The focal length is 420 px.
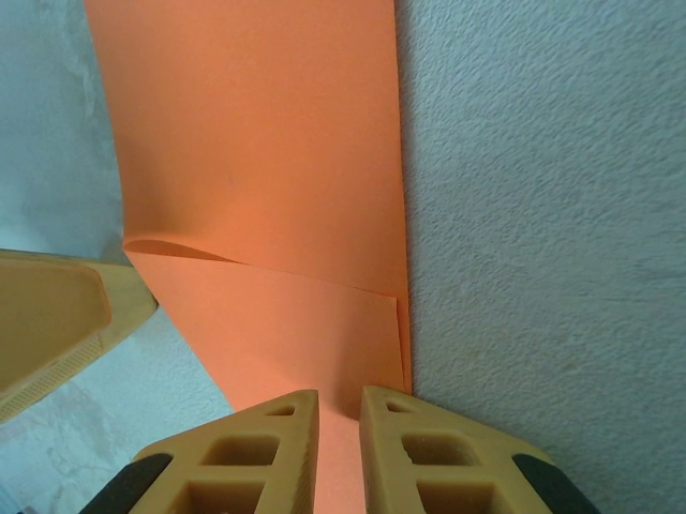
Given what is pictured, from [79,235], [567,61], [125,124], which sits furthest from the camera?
[79,235]

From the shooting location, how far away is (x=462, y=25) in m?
0.062

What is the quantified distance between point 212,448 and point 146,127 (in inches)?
3.46

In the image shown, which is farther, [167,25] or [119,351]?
[119,351]

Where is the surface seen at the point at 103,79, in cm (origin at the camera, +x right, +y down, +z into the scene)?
(-6.9, -5.1, 12.2)

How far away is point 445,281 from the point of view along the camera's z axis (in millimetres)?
75

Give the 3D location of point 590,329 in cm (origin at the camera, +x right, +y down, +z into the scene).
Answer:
(3.7, 1.1, 6.2)

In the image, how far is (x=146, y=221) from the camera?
0.422ft

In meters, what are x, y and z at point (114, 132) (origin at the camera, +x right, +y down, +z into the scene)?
(-0.068, -0.037, 0.126)

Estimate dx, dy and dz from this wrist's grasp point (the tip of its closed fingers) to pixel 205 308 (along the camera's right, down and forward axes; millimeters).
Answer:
(-40, -18, 28)

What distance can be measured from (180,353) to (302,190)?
0.082 metres

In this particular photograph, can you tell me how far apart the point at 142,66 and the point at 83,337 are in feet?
0.230

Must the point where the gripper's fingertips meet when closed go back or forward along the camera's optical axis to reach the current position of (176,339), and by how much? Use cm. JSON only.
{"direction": "forward", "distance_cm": 4.4}

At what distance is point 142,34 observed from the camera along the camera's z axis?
105 mm

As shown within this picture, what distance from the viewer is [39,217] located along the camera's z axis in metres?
0.181

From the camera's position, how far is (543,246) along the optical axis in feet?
0.207

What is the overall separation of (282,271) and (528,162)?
0.058 m

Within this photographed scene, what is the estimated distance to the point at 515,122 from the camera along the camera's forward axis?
0.200ft

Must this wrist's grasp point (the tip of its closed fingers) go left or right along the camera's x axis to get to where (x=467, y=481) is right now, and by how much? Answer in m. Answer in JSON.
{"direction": "right", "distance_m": 0.017}

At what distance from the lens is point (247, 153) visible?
0.314ft

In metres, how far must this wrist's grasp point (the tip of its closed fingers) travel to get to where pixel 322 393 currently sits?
0.010

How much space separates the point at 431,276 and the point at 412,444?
29 mm

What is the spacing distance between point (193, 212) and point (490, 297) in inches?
3.15

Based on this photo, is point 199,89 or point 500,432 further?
point 199,89

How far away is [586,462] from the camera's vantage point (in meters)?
0.068

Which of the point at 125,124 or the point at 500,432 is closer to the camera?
the point at 500,432

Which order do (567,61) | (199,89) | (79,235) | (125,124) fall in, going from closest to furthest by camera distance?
(567,61)
(199,89)
(125,124)
(79,235)
